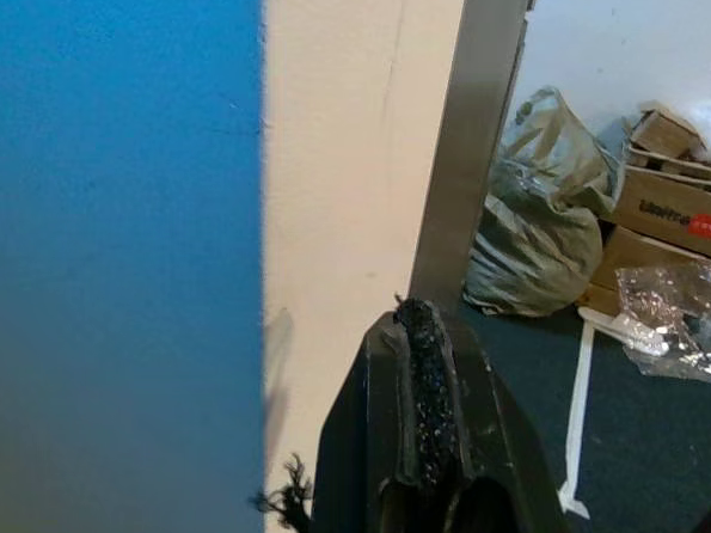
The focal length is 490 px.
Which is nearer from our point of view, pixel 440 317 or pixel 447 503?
pixel 447 503

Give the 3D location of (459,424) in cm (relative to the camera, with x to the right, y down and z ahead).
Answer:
(1.5, 2.3, 6.9)

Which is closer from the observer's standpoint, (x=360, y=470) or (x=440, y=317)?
(x=360, y=470)

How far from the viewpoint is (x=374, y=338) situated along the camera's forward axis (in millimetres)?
92

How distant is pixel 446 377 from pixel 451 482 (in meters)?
0.017

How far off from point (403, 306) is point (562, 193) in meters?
1.293

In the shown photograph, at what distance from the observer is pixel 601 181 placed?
4.250 ft

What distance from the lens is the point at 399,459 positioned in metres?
0.067

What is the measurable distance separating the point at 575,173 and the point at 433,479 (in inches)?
53.14

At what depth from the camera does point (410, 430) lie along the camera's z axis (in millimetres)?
70

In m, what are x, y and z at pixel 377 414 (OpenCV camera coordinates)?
(0.003, 0.022, 0.072)

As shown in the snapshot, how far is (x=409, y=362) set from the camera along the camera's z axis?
8.1cm

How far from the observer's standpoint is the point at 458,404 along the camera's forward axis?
0.236 ft

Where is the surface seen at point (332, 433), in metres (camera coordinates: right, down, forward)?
(-0.004, 0.026, 0.075)

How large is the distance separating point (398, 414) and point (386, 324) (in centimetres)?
2.7

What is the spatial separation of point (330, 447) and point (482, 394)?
0.025m

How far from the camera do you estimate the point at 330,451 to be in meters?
0.072

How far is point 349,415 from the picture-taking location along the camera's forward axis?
7.5 cm

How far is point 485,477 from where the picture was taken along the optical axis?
6.3 cm

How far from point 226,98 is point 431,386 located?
94mm

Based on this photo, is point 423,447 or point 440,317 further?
point 440,317
